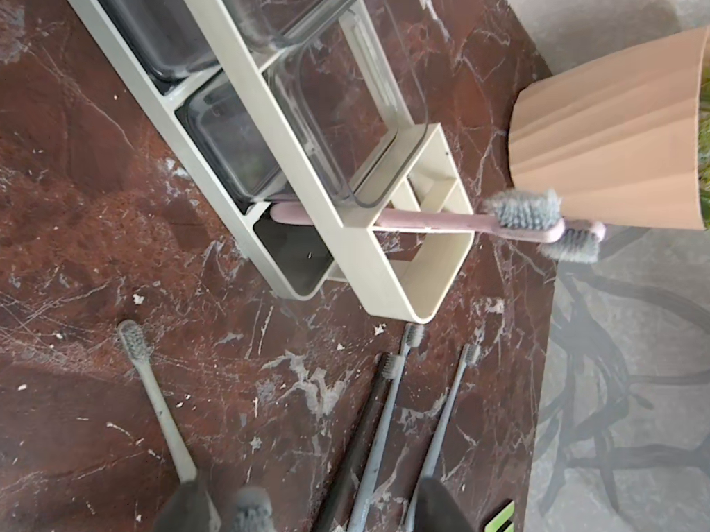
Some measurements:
Does the hand's line of travel pass the cream-white frame toothbrush holder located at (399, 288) at a distance of 1.1 inches or less? -> no
The grey toothbrush located at (468, 358): left or right of the hand? -> right
How far forward, along the gripper's axis, is the grey toothbrush located at (468, 358) from the tips of the jaws, in inches? -> 13.0 inches
Moving forward 10 inches along where it's aimed, does the hand stay short of the cream-white frame toothbrush holder? -> no
